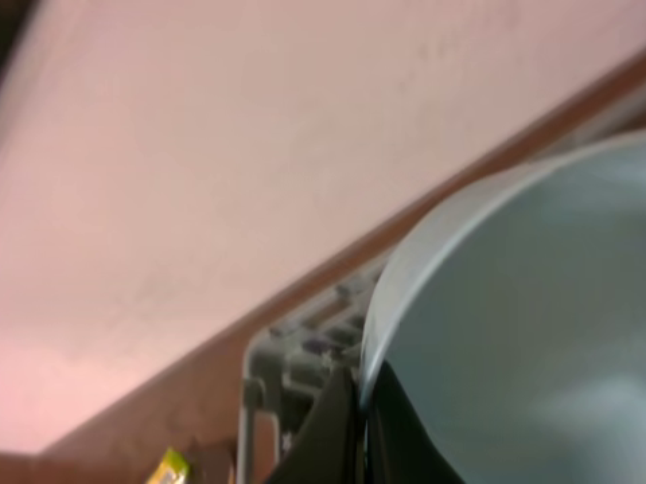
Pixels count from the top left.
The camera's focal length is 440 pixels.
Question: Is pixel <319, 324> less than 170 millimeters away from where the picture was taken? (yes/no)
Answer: No

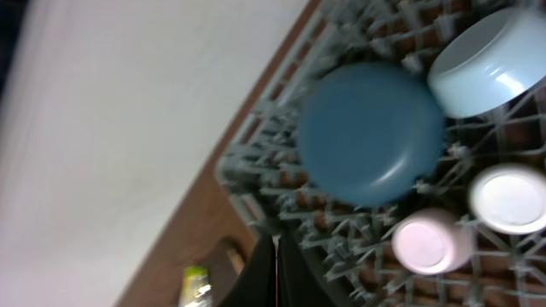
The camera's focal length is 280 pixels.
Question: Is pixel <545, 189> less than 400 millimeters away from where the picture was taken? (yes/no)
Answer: Yes

